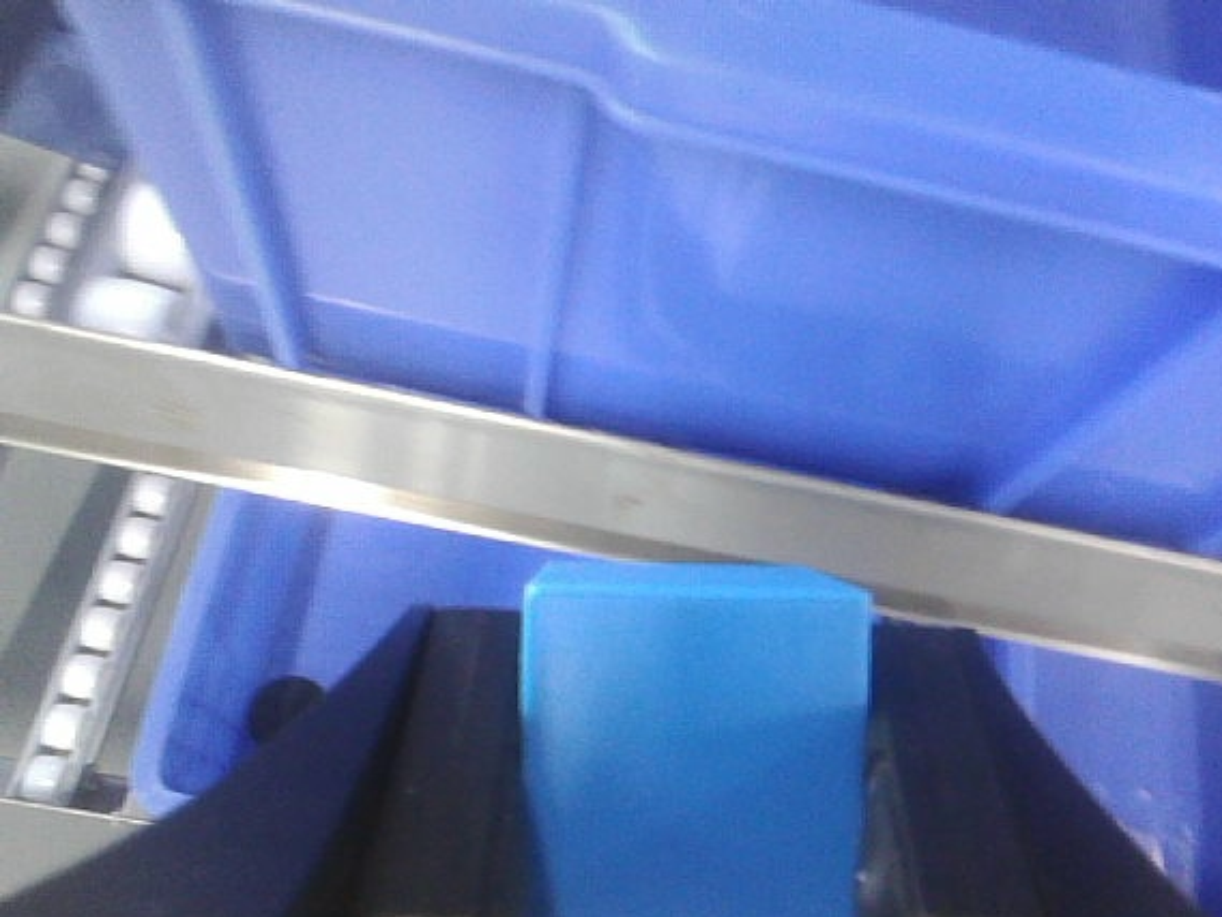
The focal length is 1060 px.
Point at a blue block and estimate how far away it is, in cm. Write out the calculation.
Position in the image: (694, 696)
Edge pixels: (527, 749), (860, 755)
Span in pixels = √((860 - 527)² + (755 - 749)²) = 333 px
Physical span ≈ 3.1 cm
Distance from the camera = focal length × physical span / span in pixels = 1060 × 3.1 / 333 = 9.9 cm
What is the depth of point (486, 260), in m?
0.249
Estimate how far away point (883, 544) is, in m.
0.331
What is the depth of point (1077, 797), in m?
0.087
